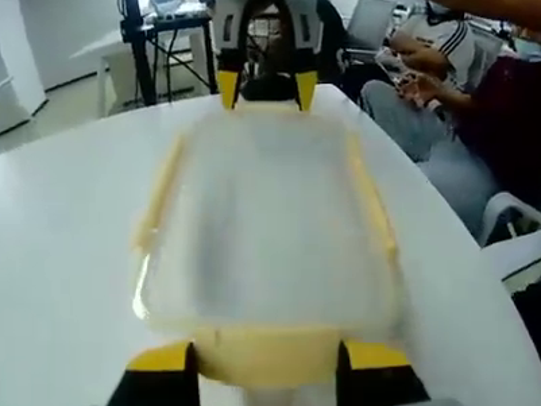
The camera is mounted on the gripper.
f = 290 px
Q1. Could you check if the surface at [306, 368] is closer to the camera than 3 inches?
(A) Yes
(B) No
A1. (B)

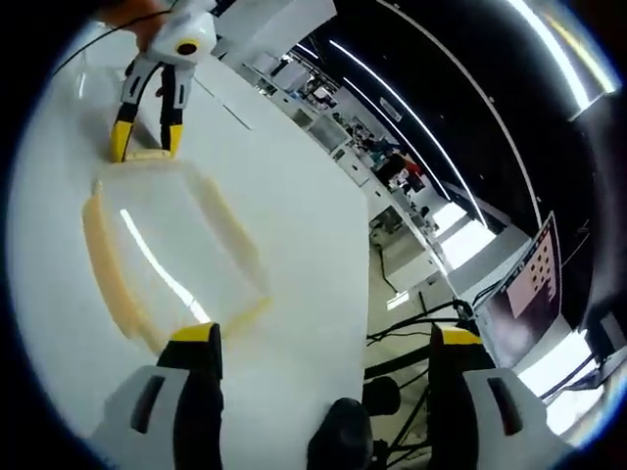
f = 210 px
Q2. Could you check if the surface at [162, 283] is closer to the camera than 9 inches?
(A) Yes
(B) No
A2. (A)

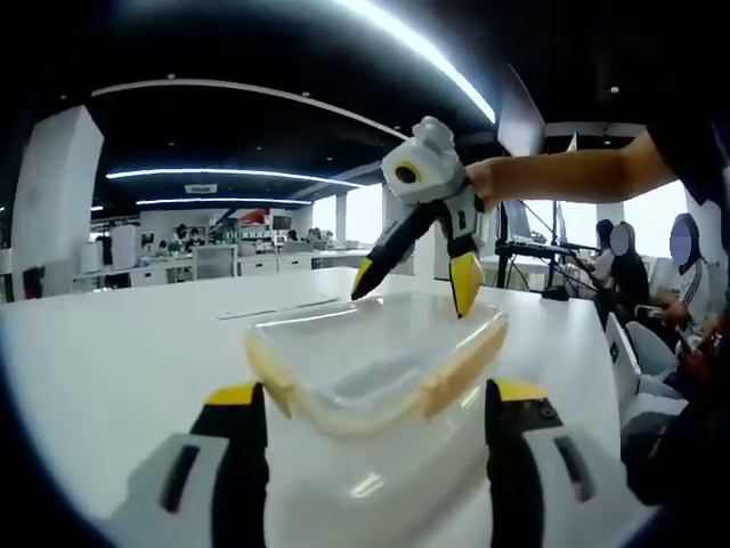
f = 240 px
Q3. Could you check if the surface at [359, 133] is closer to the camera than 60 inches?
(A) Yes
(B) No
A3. (B)

